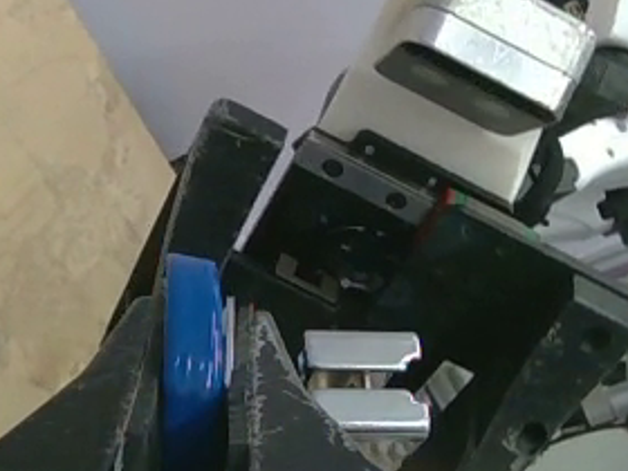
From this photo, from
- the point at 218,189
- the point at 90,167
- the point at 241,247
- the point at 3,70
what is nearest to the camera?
the point at 218,189

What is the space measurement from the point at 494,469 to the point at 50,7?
2.059 feet

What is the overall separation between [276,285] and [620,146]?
0.273m

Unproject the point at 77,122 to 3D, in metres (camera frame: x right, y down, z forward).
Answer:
(-0.196, -0.094, 0.708)

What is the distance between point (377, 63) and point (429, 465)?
116 millimetres

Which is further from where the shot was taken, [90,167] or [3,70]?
[90,167]

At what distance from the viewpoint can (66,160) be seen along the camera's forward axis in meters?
0.663

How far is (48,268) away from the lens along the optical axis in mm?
584

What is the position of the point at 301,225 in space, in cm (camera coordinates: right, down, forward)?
(-0.4, -0.3, 25.6)

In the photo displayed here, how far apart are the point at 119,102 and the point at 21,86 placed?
0.171 meters

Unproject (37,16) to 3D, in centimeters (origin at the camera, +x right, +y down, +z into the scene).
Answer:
(-23.3, -18.4, 71.0)

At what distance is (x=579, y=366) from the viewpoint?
243 mm

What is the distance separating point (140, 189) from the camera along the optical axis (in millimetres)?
770

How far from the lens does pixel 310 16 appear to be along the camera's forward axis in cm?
82.0

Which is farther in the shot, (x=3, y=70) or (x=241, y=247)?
(x=3, y=70)

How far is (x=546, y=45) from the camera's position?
0.208 metres

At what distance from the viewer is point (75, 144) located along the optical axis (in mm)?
690

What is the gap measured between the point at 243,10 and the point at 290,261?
60.2 cm

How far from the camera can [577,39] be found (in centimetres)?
21.0

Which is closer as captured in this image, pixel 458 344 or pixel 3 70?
pixel 458 344

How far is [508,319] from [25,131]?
46.4cm

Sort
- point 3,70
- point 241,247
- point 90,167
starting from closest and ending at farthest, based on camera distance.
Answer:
point 241,247, point 3,70, point 90,167

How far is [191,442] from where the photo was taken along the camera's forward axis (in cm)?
10.8
